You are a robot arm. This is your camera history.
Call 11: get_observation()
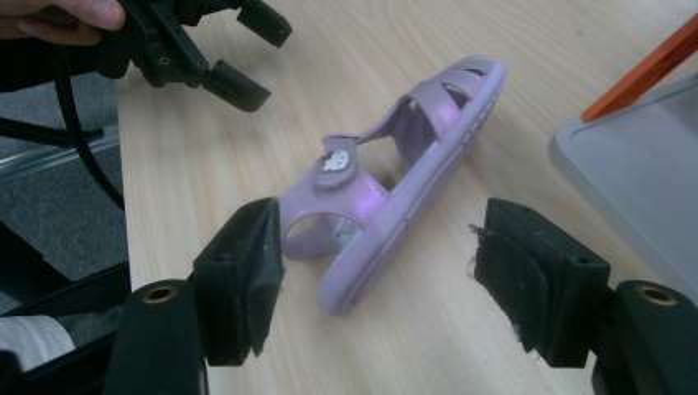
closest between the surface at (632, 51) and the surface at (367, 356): the surface at (367, 356)
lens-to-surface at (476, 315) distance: 0.193 metres
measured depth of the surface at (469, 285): 0.201 metres
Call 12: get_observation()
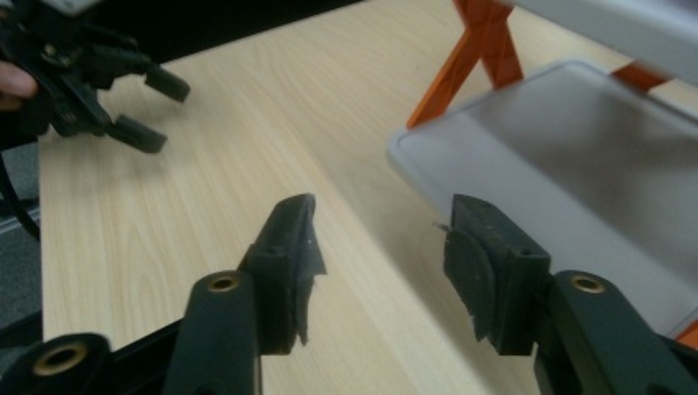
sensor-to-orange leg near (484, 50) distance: 0.304 metres
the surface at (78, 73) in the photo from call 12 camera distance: 0.301 metres
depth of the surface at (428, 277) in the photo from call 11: 0.206 metres
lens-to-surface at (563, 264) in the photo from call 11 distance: 0.069 metres
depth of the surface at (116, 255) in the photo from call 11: 0.957 metres
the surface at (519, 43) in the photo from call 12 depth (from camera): 0.420 metres
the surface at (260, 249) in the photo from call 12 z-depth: 0.073 metres
